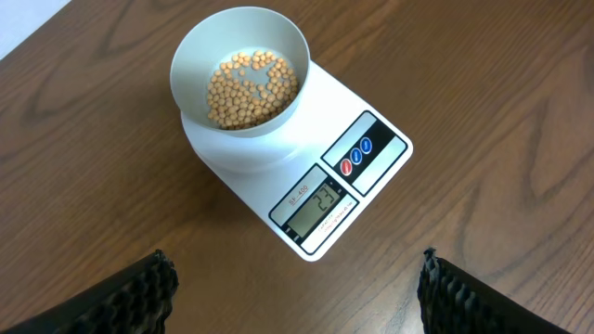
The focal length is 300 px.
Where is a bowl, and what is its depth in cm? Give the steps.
Location: (244, 29)
Edge pixels: (175, 52), (303, 86)
Size in pixels = sqrt((303 - 175)^2 + (86 - 52)^2) = 132 px
True size: about 11.5 cm
Depth = focal length * true size / size in pixels = 300 * 11.5 / 132 = 26.1 cm
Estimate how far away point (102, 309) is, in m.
0.065
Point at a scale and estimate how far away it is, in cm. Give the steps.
Location: (308, 172)
Edge pixels: (240, 198), (342, 84)
Size in pixels = sqrt((342 - 240)^2 + (198 - 84)^2) = 153 px
True size: about 15.2 cm
Depth = focal length * true size / size in pixels = 300 * 15.2 / 153 = 29.8 cm
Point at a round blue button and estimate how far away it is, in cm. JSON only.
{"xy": [355, 153], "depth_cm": 29.0}
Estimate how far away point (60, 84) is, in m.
0.365
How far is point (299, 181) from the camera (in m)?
0.285
